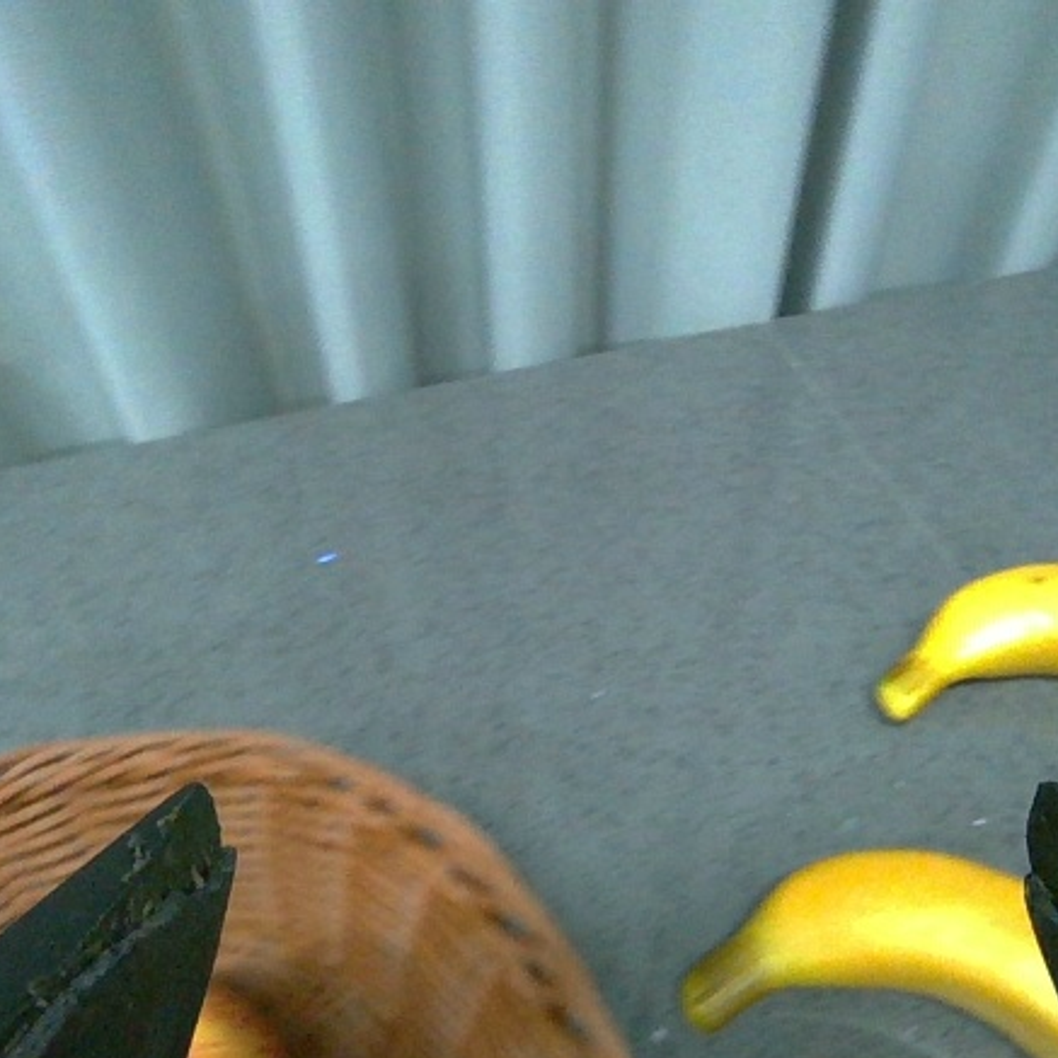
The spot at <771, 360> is 0.0 centimetres above the table.
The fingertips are 19.5 centimetres off the table.
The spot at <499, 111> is 12.3 centimetres above the table.
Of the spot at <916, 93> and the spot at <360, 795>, the spot at <360, 795> is lower.
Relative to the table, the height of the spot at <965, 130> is 8.0 centimetres.
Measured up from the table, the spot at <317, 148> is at 12.1 centimetres.
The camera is 28.5 centimetres above the table.
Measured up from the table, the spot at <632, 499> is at 0.0 centimetres.
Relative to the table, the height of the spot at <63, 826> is 5.3 centimetres.
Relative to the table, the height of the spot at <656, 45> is 13.7 centimetres.
